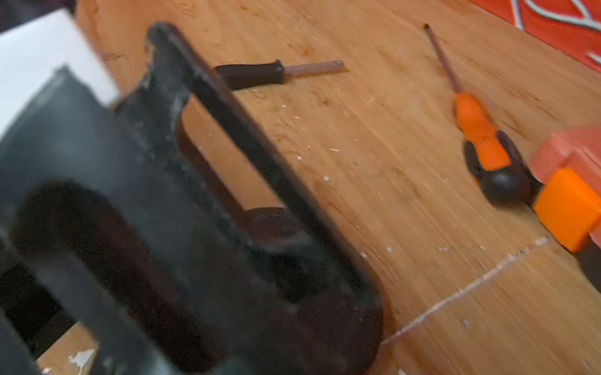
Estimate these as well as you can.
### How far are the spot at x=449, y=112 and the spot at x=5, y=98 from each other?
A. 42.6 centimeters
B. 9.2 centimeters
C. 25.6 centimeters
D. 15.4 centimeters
A. 42.6 centimeters

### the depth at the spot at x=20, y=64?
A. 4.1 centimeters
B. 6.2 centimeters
B. 6.2 centimeters

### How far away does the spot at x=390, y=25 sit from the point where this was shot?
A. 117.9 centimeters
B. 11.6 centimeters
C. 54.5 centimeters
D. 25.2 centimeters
C. 54.5 centimeters

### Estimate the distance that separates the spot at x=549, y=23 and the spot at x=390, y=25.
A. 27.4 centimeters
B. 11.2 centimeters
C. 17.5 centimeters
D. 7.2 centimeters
C. 17.5 centimeters

